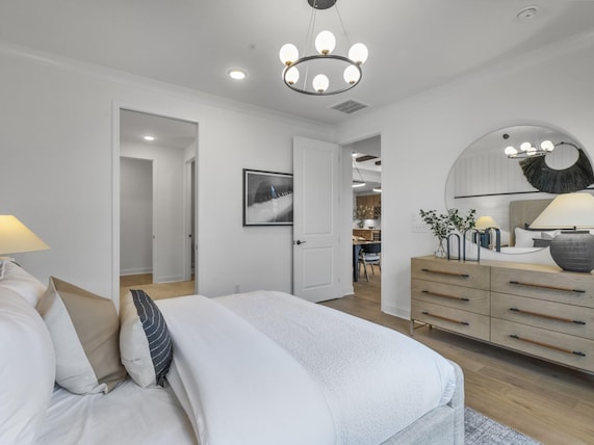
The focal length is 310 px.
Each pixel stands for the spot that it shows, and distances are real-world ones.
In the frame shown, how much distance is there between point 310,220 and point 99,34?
2.95m

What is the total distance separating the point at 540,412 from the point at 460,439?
3.05ft

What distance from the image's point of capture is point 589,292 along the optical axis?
2.07 meters

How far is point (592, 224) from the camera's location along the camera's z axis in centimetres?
205

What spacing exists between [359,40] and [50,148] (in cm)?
286

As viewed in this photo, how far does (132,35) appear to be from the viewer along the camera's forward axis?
8.08 feet

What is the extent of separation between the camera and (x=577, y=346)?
2.10 m

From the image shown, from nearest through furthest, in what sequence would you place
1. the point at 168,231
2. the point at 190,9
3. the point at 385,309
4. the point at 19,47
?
the point at 190,9
the point at 19,47
the point at 385,309
the point at 168,231

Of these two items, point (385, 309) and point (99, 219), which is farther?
point (385, 309)

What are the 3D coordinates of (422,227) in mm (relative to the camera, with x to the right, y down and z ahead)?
(1445, 54, 3523)

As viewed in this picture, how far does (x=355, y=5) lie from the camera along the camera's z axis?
209 centimetres

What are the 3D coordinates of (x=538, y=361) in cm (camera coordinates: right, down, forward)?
(202, 116, 256)

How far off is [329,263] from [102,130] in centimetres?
317

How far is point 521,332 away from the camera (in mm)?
2374

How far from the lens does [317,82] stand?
225cm

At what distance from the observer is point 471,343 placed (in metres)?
2.92

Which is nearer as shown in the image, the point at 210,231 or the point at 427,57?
the point at 427,57

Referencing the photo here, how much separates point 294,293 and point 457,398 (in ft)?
9.51

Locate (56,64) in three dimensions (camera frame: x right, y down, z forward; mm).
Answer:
(-2170, -1423, 2800)

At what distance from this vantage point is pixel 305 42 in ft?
8.25

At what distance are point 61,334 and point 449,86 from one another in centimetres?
375

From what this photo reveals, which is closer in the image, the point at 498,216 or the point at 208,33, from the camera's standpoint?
the point at 208,33

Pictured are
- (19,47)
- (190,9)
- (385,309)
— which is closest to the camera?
(190,9)
